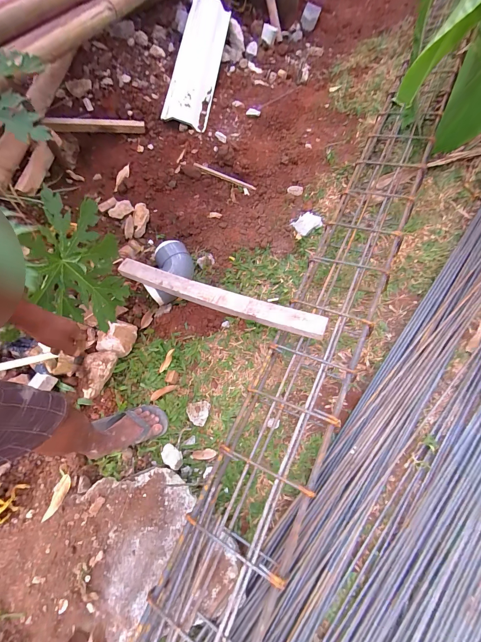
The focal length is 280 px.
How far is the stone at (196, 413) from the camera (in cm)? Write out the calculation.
Edges: (200, 400), (200, 427)
Physical span ~ 8.3 cm
Apparent span = 427 - 400 = 27 px
Distance from the camera = focal length * physical span / apparent span = 280 * 8.3 / 27 = 86.1 cm
